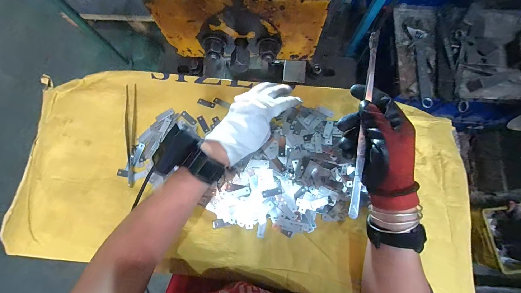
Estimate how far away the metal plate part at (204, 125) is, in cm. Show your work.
Opposite edges: (198, 116), (207, 132)
Real span parallel to the image plane ~ 3.5 cm
Apparent span = sqrt((207 - 198)**2 + (132 - 116)**2) = 18 px
Focal length ~ 220 px
Distance = focal length * real span / apparent span = 220 * 3.5 / 18 = 42.8 cm
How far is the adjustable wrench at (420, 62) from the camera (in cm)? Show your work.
Opposite edges: (416, 29), (431, 107)
Real span parallel to the image plane ~ 23.9 cm
Apparent span = sqrt((431 - 416)**2 + (107 - 29)**2) = 79 px
Distance = focal length * real span / apparent span = 220 * 23.9 / 79 = 66.6 cm
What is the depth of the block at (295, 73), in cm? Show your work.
Opposite edges: (283, 72), (305, 72)
Real span parallel to the image plane ~ 4.4 cm
Apparent span = 305 - 283 = 22 px
Distance = focal length * real span / apparent span = 220 * 4.4 / 22 = 44.0 cm
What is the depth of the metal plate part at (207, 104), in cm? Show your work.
Opposite edges: (197, 100), (214, 106)
Real span parallel to the image plane ~ 3.5 cm
Apparent span = sqrt((214 - 197)**2 + (106 - 100)**2) = 18 px
Distance = focal length * real span / apparent span = 220 * 3.5 / 18 = 42.8 cm
